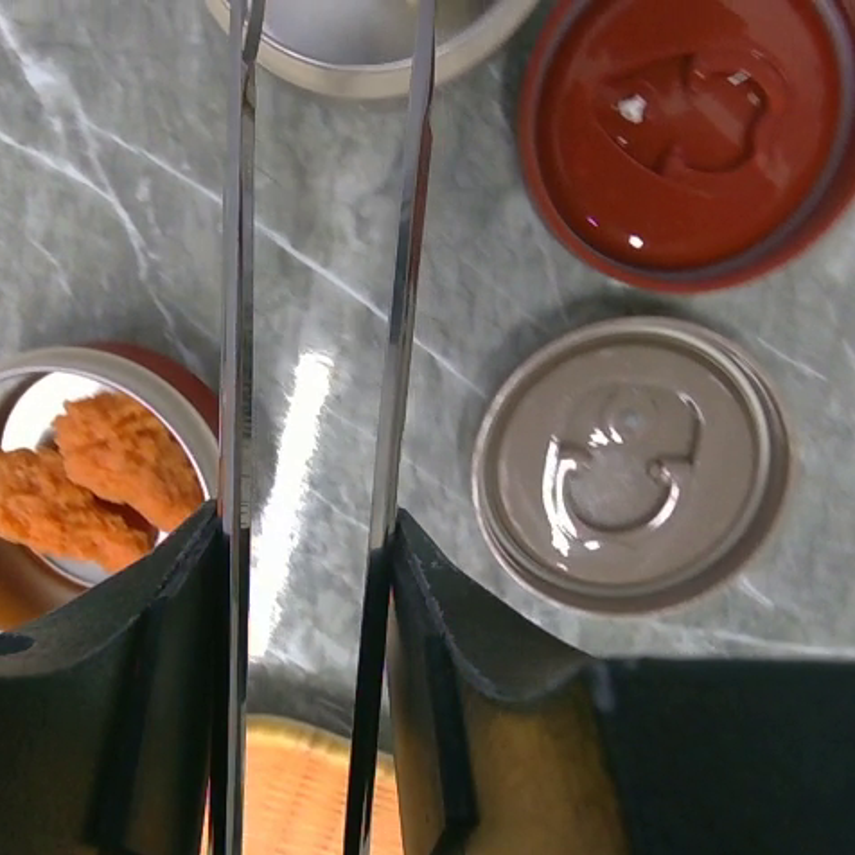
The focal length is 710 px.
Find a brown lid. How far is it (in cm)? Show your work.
Location: (631, 458)
Edge pixels: (486, 538), (771, 396)
Apparent size = sqrt((771 - 486)^2 + (538 - 396)^2) = 318 px
Physical size: about 11.9 cm
Depth = focal length * physical size / apparent size = 710 * 11.9 / 318 = 26.6 cm
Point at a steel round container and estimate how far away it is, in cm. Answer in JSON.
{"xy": [8, 584], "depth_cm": 27.0}
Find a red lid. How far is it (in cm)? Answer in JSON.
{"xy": [694, 142], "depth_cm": 24.0}
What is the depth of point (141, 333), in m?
0.282
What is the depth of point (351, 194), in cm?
26.1
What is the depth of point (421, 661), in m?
0.076
